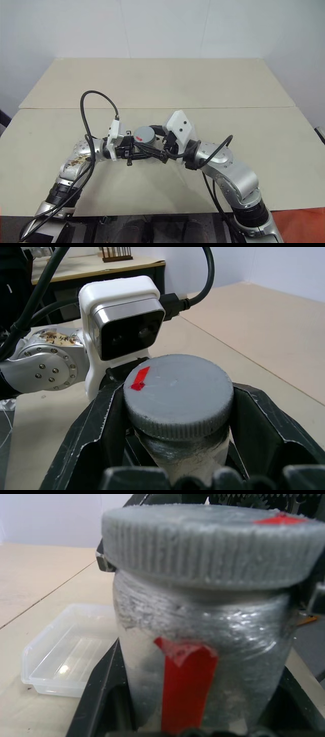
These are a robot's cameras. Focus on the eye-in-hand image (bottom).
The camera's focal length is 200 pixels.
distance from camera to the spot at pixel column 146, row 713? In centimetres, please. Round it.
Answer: It's 6cm away.
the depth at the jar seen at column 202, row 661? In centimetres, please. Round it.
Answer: About 6cm from the camera.
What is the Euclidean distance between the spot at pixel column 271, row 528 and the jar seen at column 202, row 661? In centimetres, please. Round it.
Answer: About 4cm.
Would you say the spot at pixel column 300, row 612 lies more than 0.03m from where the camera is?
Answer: Yes.
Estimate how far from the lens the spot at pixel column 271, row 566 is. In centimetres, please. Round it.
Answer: Around 5cm.
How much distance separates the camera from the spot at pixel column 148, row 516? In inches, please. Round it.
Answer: Estimated at 2in.
